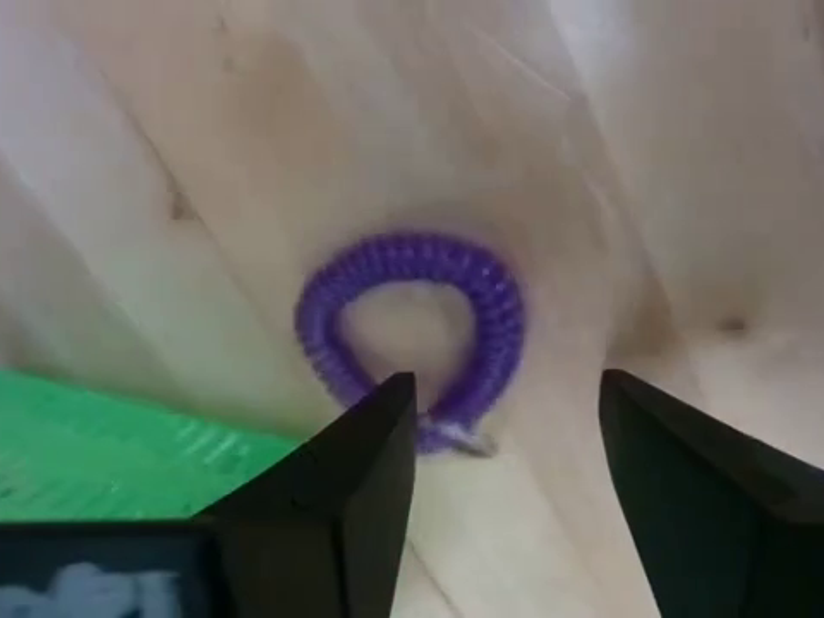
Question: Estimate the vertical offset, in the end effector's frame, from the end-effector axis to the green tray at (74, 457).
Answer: 0.031 metres down

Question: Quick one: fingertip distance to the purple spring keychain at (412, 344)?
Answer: around 0.030 metres

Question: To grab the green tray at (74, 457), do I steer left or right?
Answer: left

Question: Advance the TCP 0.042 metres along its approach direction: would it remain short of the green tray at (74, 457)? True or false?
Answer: false

